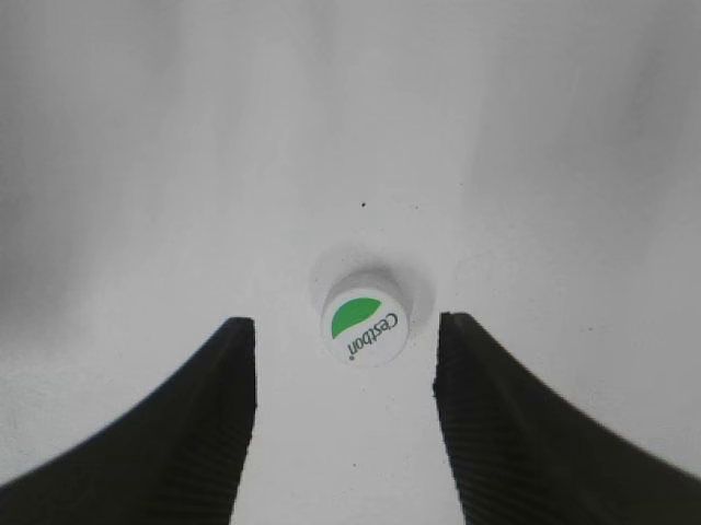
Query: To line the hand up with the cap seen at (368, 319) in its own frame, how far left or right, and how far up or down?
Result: 0.8 cm right / 2.5 cm down.
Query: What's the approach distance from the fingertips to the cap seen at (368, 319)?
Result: 5.4 cm.
